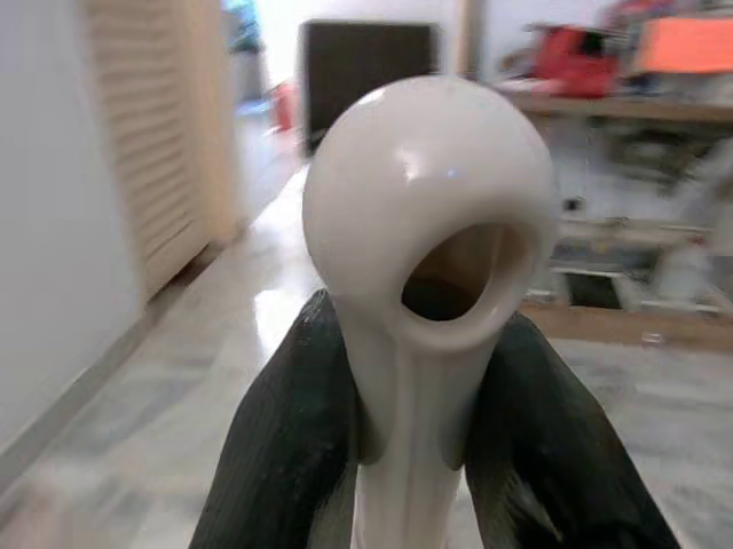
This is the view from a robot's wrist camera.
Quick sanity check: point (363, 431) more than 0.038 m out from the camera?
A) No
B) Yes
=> B
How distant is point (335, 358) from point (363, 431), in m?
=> 0.013 m
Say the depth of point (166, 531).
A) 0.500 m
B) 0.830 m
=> B
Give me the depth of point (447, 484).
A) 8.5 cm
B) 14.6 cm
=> A
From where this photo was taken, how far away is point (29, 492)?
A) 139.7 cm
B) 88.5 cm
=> B
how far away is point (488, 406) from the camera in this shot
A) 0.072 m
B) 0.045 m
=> A
